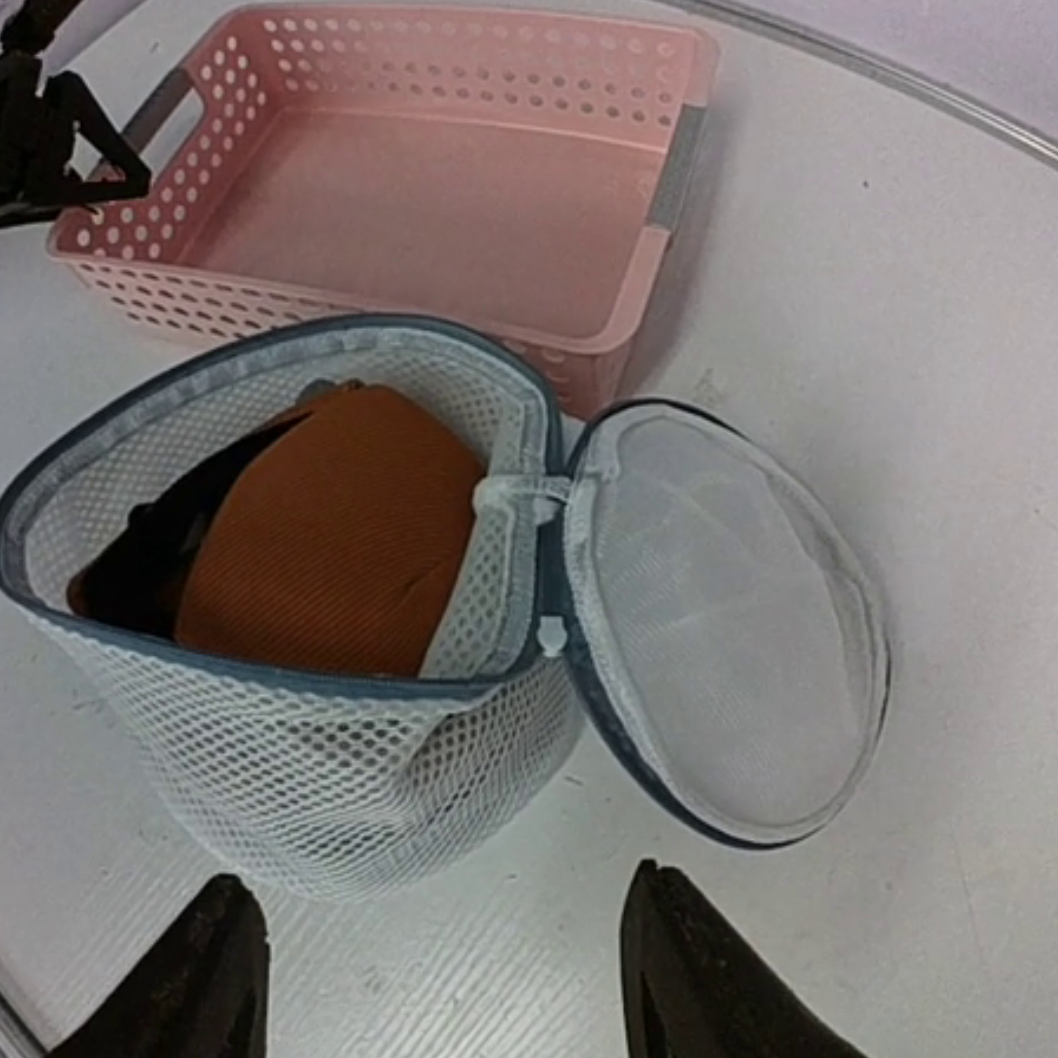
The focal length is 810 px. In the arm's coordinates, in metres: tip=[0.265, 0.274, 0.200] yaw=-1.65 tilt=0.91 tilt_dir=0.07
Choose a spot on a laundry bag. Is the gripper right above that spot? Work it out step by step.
Laundry bag: pixel (296, 752)
Where the gripper would land: (554, 880)
Error right in the image ≈ -0.055 m
Error up in the image ≈ 0.035 m
Image right, in the arm's axes = (cos(yaw), sin(yaw)) = (cos(-1.65), sin(-1.65)) = (-0.079, -0.997)
Image up, in the arm's axes = (-sin(yaw), cos(yaw)) = (0.997, -0.079)
Move = error right × image right + error up × image up = -0.055 × (-0.079, -0.997) + 0.035 × (0.997, -0.079) = (0.039, 0.052) m
Target = tip + move = (0.265, 0.274) + (0.039, 0.052) = (0.304, 0.326) m
Length of the move = √(0.039² + 0.052²) = 0.065 m
Lined up (within 0.02 m)? 0.065 ≥ 0.02, so no
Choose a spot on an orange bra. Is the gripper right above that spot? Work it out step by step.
Orange bra: pixel (329, 537)
Where the gripper would land: (554, 880)
Error right in the image ≈ -0.051 m
Error up in the image ≈ 0.097 m
Image right, in the arm's axes = (cos(yaw), sin(yaw)) = (cos(-1.65), sin(-1.65)) = (-0.079, -0.997)
Image up, in the arm's axes = (-sin(yaw), cos(yaw)) = (0.997, -0.079)
Move = error right × image right + error up × image up = -0.051 × (-0.079, -0.997) + 0.097 × (0.997, -0.079) = (0.101, 0.043) m
Target = tip + move = (0.265, 0.274) + (0.101, 0.043) = (0.366, 0.317) m
Length of the move = √(0.101² + 0.043²) = 0.110 m
Lined up (within 0.02 m)? 0.110 ≥ 0.02, so no
